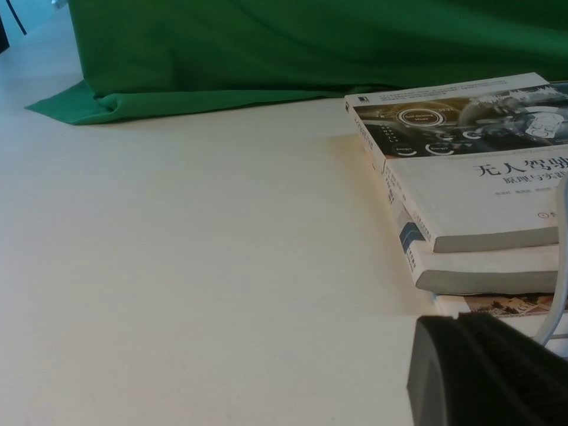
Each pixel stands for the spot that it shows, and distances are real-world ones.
direct distance pixel (119, 279)–pixel (540, 119) - 35.3 centimeters.
closest to lens, pixel (95, 97) or pixel (22, 316) - Pixel (22, 316).
greater camera distance (pixel (293, 47), pixel (266, 269)) - Pixel (293, 47).
true distance pixel (22, 316) to pixel (144, 156) - 22.0 centimeters.
lens-to-pixel (144, 156) distance - 51.6 centimeters.
pixel (540, 119) depth from viewpoint - 44.8 centimeters.
depth to pixel (119, 279) - 36.2 centimeters.
